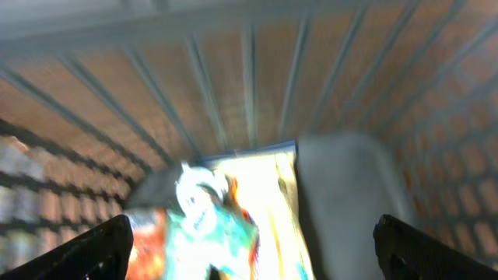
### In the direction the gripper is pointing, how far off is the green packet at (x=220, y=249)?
about 0.115 m

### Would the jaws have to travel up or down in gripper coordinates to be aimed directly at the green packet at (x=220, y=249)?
down

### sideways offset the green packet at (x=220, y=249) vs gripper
0.031 m left

